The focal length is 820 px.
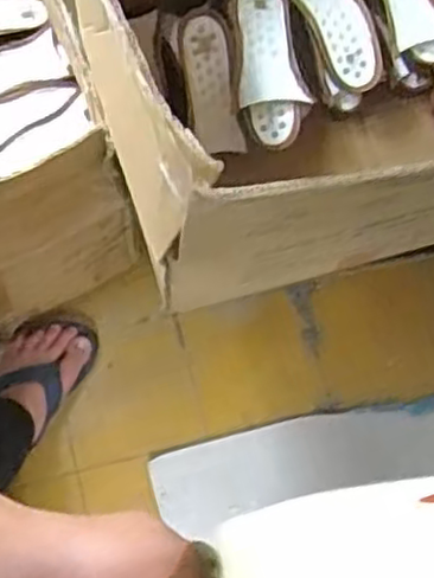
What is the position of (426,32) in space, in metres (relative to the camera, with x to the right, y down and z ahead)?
(0.245, -0.300, 0.963)

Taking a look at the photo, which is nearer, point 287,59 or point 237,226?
point 237,226

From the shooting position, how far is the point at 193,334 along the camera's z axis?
1.290 m

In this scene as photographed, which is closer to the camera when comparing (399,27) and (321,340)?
(399,27)

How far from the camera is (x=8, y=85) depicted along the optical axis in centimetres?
124.6

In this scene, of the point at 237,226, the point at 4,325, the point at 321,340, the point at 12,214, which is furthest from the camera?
the point at 321,340

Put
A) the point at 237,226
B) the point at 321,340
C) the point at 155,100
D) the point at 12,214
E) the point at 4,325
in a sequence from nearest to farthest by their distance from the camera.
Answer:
the point at 155,100 → the point at 237,226 → the point at 12,214 → the point at 4,325 → the point at 321,340

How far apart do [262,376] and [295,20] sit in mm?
544

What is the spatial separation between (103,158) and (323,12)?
12.72 inches

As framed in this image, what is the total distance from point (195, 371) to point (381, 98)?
0.507 m

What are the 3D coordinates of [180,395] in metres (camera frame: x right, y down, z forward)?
(-0.057, 0.167, 1.282)

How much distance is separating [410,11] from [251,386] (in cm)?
59.3

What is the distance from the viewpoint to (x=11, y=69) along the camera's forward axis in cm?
125.1

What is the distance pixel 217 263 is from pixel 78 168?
0.202 m

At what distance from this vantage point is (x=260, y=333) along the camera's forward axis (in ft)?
4.221

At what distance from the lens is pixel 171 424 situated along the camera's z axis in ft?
4.175

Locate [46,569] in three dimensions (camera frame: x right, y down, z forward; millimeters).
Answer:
(-71, 117, 338)

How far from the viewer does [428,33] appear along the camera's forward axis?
0.962 meters

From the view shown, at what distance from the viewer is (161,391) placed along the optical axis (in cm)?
128.3

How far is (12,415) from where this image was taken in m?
1.168

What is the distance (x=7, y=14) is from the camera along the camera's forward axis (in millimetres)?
1256

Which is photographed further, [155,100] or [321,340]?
[321,340]

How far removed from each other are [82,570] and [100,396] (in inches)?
37.20
